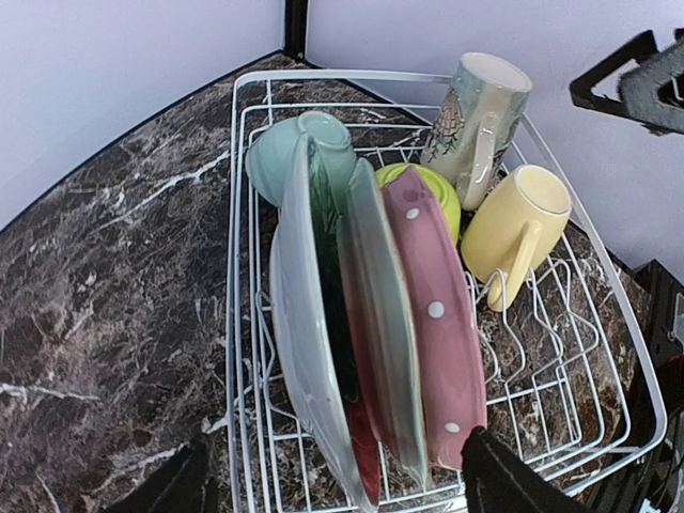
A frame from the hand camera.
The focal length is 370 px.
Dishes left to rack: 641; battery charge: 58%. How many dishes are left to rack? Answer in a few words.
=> 641 dishes
My fingers need to get to the yellow mug at pixel [518, 219]. Left or right, up or down, forward or back, by how much each? Round it. Say it as you would aloud.
=> Fourteen centimetres to the right, one centimetre up and nineteen centimetres forward
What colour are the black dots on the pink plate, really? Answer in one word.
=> White
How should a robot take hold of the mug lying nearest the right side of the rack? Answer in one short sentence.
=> Grip it gently by its handle or body and lift it straight up, clear of the wires.
The maroon-pink dotted plate at pixel [433, 310]: offset from the fingertips, in the hand frame? Round it. Say it as you would aloud.
=> Four centimetres to the right, one centimetre up and six centimetres forward
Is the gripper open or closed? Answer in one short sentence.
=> The gripper is open, with its two dark fingertips apart at the bottom edge.
